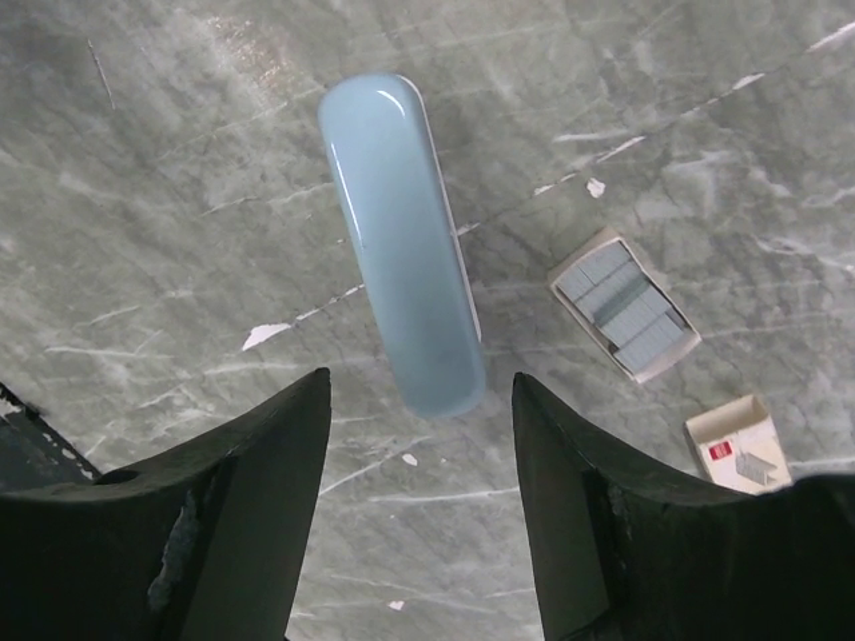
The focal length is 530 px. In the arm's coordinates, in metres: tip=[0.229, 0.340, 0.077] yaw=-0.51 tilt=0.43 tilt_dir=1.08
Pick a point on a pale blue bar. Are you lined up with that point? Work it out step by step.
Pale blue bar: at (381, 154)
Going straight down, the gripper lands at: (420, 360)
Error right in the picture ≈ -0.009 m
Error up in the picture ≈ 0.059 m
Picture right, in the arm's axes = (cos(yaw), sin(yaw)) = (cos(-0.51), sin(-0.51)) = (0.873, -0.488)
Picture up, in the arm's axes = (-sin(yaw), cos(yaw)) = (0.488, 0.873)
Move = error right × picture right + error up × picture up = -0.009 × (0.873, -0.488) + 0.059 × (0.488, 0.873) = (0.021, 0.056) m
Goal = tip + move = (0.229, 0.340) + (0.021, 0.056) = (0.250, 0.396) m
Length of the move = √(0.021² + 0.056²) = 0.060 m
Lined up (within 0.02 m)? 0.060 ≥ 0.02, so no
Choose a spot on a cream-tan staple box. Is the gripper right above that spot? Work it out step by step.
Cream-tan staple box: at (735, 437)
Going straight down, the gripper lands at: (420, 360)
Error right in the picture ≈ 0.128 m
Error up in the picture ≈ -0.058 m
Picture right, in the arm's axes = (cos(yaw), sin(yaw)) = (cos(-0.51), sin(-0.51)) = (0.873, -0.488)
Picture up, in the arm's axes = (-sin(yaw), cos(yaw)) = (0.488, 0.873)
Move = error right × picture right + error up × picture up = 0.128 × (0.873, -0.488) + (-0.058) × (0.488, 0.873) = (0.083, -0.113) m
Goal = tip + move = (0.229, 0.340) + (0.083, -0.113) = (0.312, 0.227) m
Length of the move = √(0.083² + (-0.113)²) = 0.140 m
Lined up (within 0.02 m)? 0.140 ≥ 0.02, so no
